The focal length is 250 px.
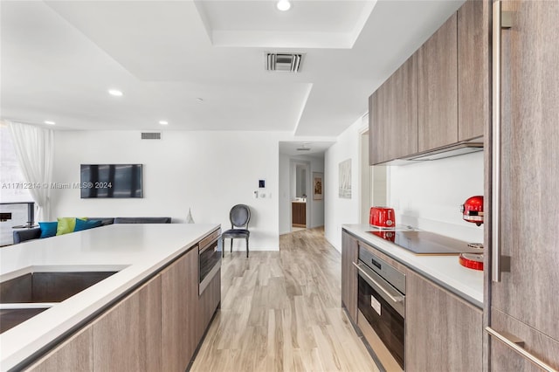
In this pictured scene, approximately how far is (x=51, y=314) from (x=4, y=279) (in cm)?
53

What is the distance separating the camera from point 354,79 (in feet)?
7.96

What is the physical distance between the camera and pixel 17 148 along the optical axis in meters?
4.80

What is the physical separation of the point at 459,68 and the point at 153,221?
212 inches

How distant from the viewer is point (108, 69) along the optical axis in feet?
8.49

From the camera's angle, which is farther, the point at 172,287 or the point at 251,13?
the point at 251,13

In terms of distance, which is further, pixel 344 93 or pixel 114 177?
pixel 114 177

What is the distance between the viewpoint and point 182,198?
527 cm

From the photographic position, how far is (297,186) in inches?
350

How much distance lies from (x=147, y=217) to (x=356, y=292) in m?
4.59

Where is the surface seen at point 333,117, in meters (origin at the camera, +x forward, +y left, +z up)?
(3.82, -0.84, 1.07)

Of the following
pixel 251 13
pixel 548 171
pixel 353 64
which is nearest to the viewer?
pixel 548 171

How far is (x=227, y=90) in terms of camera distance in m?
3.11

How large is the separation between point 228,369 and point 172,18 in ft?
7.82

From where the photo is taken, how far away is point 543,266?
65cm

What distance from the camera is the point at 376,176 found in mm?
3748

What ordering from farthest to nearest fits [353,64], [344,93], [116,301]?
[344,93]
[353,64]
[116,301]

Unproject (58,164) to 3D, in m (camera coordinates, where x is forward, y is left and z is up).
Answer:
(5.29, 4.75, 0.46)

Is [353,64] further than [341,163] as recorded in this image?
No

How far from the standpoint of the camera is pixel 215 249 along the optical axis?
2.36 m

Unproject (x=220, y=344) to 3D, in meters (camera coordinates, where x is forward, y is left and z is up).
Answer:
(2.02, 0.49, -1.31)

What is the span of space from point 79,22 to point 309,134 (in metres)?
3.98

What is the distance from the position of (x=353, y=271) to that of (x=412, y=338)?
0.93 m
